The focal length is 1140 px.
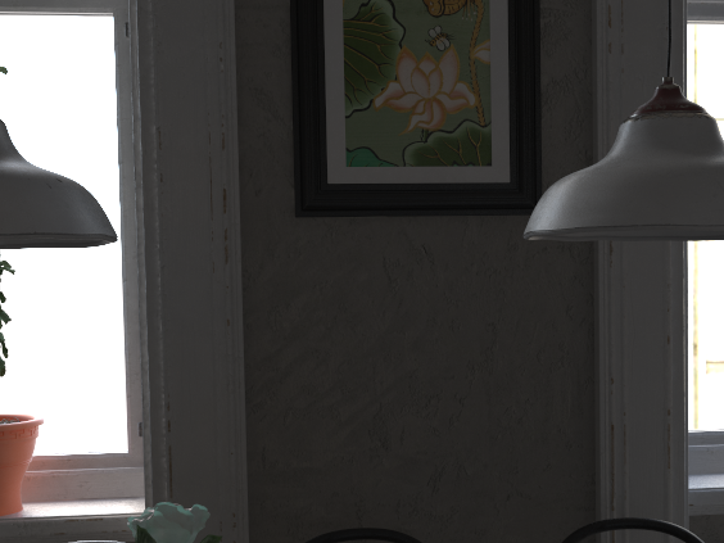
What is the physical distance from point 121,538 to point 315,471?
0.49 metres

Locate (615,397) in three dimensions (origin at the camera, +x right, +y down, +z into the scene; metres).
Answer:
(0.54, 0.27, 2.40)

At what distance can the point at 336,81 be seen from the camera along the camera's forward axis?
237cm

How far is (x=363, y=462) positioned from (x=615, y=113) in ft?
2.97

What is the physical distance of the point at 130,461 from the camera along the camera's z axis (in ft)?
8.92

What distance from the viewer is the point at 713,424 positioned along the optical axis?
6525 millimetres

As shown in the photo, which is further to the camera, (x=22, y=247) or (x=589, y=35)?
(x=589, y=35)

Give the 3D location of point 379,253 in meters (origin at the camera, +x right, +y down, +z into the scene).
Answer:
(0.04, -0.04, 2.38)

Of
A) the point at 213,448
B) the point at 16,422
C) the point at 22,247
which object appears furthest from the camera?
the point at 16,422

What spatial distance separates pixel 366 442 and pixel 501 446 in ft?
0.95

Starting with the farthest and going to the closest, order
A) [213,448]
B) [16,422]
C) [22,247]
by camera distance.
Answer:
1. [16,422]
2. [213,448]
3. [22,247]

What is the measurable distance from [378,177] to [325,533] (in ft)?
2.41

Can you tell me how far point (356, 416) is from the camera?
7.79 feet

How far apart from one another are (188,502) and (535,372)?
78cm

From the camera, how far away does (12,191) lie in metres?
1.28

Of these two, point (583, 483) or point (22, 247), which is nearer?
point (22, 247)

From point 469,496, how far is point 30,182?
4.50 ft

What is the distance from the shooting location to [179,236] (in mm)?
2320

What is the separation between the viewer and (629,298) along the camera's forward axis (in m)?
2.40

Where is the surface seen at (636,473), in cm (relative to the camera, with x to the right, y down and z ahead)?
(59, 43, 240)

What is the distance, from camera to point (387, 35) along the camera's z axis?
2387mm

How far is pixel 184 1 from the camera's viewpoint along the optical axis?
2.33 meters

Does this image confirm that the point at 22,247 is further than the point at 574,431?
No
